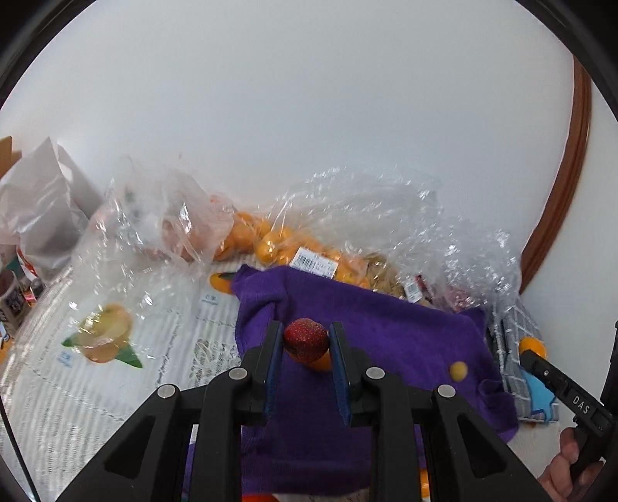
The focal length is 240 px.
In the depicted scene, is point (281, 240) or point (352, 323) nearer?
point (352, 323)

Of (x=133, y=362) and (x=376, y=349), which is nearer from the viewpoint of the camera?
(x=133, y=362)

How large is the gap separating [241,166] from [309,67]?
0.622 ft

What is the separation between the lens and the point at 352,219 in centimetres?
34.7

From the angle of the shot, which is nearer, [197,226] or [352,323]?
[197,226]

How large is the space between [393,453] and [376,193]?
1.136 feet

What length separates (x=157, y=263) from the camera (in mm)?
212

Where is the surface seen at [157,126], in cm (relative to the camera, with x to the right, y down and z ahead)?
(-24.1, -23.0, 27.9)

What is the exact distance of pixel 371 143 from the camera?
33.2 cm

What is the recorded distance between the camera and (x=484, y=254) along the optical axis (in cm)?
30.9

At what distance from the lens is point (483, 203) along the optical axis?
40.1 centimetres

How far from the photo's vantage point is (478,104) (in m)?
0.28

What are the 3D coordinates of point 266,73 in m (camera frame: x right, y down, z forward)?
(-0.058, -0.285, 0.260)

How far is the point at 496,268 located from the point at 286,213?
0.35 m

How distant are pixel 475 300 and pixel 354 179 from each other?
0.29 m

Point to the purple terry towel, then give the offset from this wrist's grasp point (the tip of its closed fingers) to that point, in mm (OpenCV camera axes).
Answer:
(386, 340), offset (100, 55, 141)

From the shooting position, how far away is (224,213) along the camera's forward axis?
28.3 cm

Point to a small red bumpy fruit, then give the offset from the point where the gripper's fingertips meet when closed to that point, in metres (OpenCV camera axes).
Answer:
(306,339), offset (0.000, 0.000, -0.018)

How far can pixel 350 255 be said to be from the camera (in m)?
0.33
